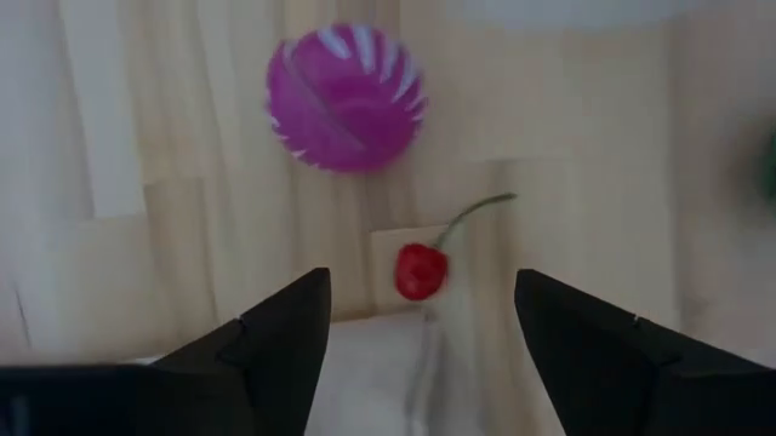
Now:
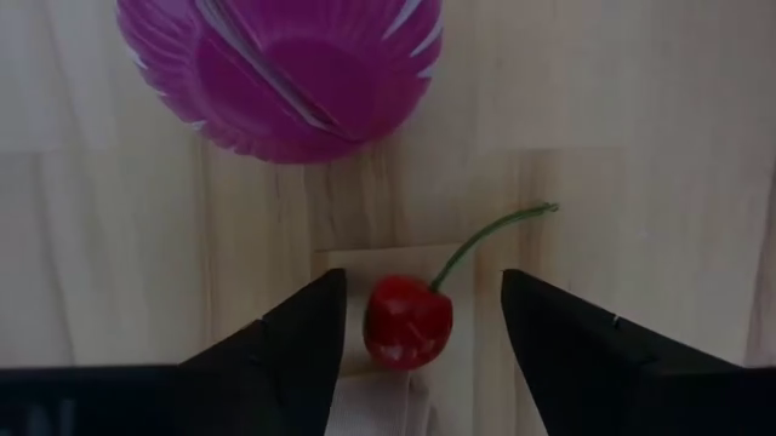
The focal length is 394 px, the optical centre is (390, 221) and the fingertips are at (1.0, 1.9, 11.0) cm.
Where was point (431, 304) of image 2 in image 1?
[435, 258]
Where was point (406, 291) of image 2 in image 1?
[419, 251]
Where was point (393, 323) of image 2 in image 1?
[412, 269]
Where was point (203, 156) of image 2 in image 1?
[294, 173]
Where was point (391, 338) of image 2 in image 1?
[410, 278]
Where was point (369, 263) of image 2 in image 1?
[396, 238]
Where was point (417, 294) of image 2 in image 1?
[426, 253]
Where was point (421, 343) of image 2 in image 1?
[429, 282]
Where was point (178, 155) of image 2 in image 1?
[280, 173]
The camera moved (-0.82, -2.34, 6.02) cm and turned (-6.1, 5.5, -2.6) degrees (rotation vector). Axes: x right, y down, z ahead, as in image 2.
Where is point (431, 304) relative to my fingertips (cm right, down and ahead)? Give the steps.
Same point in image 1: (435, 258)
Lens distortion: small
With the camera's turn undone = (435, 258) rotated by (6.1, -5.5, 2.6) degrees = (396, 217)
Disparity in y = 217 - 304 = -87 px
Pixels from centre = 217 - 221 = -4 px
Depth = (focal length * move down - pixels from centre * move ahead) / disparity = (394 * (-2.34) - (-4) * 6.02) / (-87) = (-921.96 - (-24.08)) / (-87) = -897.88 / (-87) = 10.3 cm
Right of the camera = (x - centre x) * depth / focal length = (431 - 390) * 10.3 / 394 = 1.1 cm
Down from the camera = (y - centre y) * depth / focal length = (304 - 221) * 10.3 / 394 = 2.2 cm
Offset = (right, down, depth) - fingertips = (1.1, 2.2, 10.3) - (1.0, 1.9, 11.0) = (0.1, 0.3, -0.7) cm
Is that point where the fingertips would close? yes
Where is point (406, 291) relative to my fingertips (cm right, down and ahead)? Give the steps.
Same point in image 1: (419, 251)
Lens distortion: small
With the camera's turn undone = (419, 251) rotated by (6.1, -5.5, 2.6) degrees = (381, 209)
Disparity in y = 209 - 291 = -82 px
Pixels from centre = 209 - 221 = -12 px
Depth = (focal length * move down - pixels from centre * move ahead) / disparity = (394 * (-2.34) - (-12) * 6.02) / (-82) = (-921.96 - (-72.24)) / (-82) = -849.72 / (-82) = 10.4 cm
Right of the camera = (x - centre x) * depth / focal length = (406 - 390) * 10.4 / 394 = 0.4 cm
Down from the camera = (y - centre y) * depth / focal length = (291 - 221) * 10.4 / 394 = 1.8 cm
Offset = (right, down, depth) - fingertips = (0.4, 1.8, 10.4) - (1.0, 1.9, 11.0) = (-0.6, -0.1, -0.6) cm
Is that point where the fingertips would close? yes
